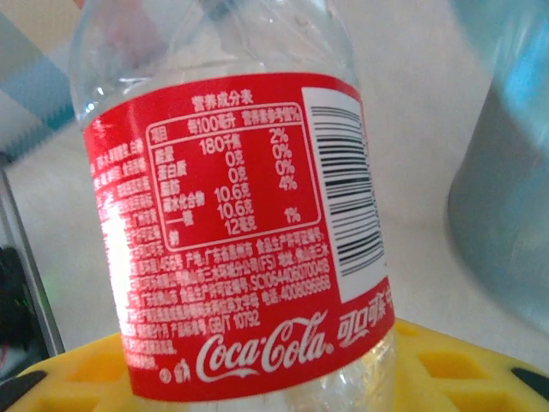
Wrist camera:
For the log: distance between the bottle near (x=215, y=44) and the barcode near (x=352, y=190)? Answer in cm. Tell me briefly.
About 3.5 cm apart.
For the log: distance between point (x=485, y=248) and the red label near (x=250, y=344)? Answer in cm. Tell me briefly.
About 27.8 cm apart.
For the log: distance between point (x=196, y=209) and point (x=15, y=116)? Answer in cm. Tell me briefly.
About 67.4 cm apart.
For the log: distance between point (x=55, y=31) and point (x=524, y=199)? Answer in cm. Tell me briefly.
About 62.7 cm apart.
